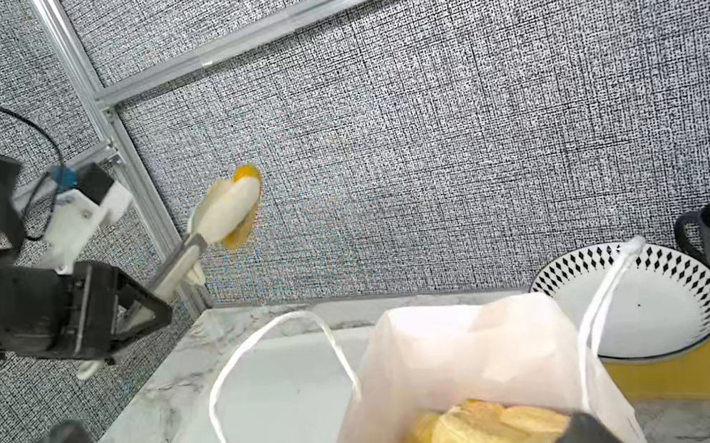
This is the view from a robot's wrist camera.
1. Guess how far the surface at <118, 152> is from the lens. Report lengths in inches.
I'd say 37.5 inches.
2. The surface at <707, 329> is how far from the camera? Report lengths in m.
Depth: 0.569 metres.
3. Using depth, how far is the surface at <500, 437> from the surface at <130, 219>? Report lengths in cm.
Close to 89.9 centimetres.
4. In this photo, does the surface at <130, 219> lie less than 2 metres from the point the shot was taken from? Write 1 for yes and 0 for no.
1
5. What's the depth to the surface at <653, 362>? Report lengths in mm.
I'd say 567 millimetres.
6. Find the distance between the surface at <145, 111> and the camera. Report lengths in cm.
Somewhere near 91.3 centimetres.
